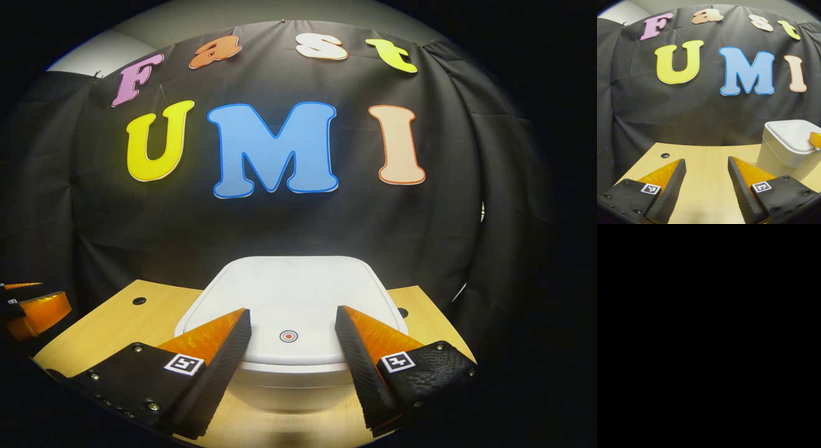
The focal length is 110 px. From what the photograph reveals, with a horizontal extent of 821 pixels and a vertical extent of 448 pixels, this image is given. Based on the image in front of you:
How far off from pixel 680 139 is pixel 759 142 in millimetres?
566

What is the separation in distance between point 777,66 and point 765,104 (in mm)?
317

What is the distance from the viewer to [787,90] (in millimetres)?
584

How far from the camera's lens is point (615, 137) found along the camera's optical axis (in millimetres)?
715

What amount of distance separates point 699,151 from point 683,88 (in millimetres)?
470

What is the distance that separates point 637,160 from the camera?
79.5 cm

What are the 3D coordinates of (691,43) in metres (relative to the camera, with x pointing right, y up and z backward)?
(-0.106, 0.506, -0.563)

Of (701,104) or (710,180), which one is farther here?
(701,104)

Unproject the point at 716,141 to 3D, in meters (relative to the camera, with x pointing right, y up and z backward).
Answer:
(0.049, -0.229, -0.706)

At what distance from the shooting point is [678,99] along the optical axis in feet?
2.134

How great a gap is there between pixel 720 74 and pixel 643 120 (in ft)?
2.129

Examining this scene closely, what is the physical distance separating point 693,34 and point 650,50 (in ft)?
1.096

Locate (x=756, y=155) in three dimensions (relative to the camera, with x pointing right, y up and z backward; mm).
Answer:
(296, -302, -582)

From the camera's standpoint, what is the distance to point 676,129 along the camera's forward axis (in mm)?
700

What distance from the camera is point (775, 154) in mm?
249

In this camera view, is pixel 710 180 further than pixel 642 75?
No

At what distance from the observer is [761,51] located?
1.787 ft

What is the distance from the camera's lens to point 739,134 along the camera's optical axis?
68.4cm

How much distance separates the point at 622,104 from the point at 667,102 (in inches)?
17.69

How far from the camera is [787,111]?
61.3 centimetres
